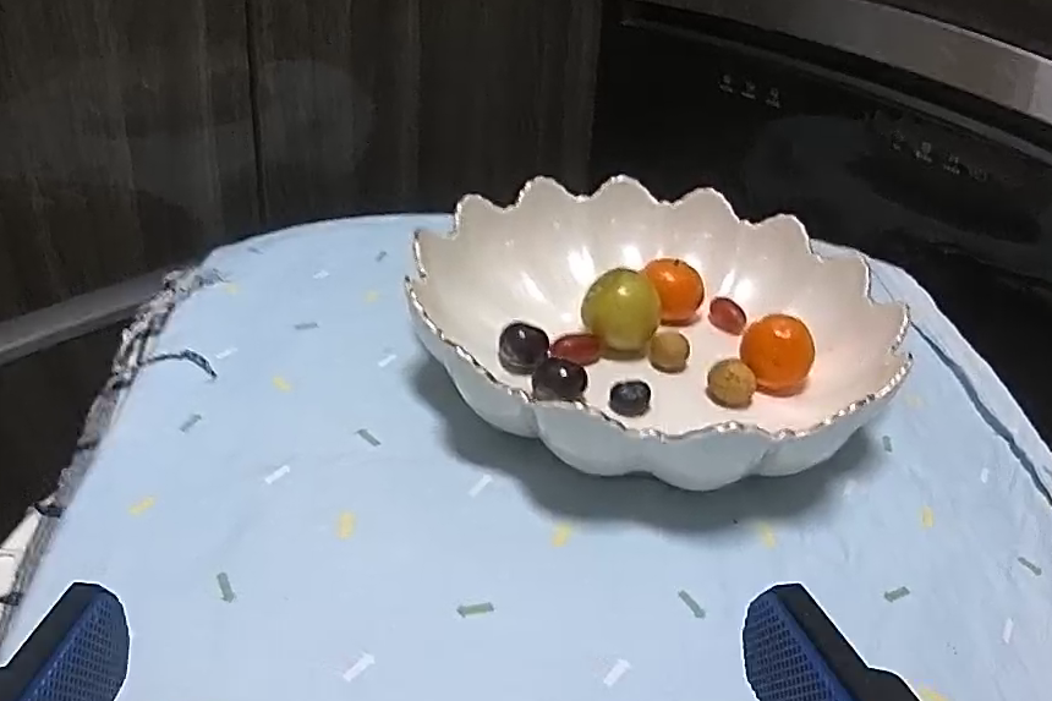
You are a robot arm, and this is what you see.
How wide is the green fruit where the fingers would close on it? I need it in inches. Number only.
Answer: 1.8
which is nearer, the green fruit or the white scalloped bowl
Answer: green fruit
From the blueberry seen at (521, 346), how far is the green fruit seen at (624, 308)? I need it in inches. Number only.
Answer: 2.5
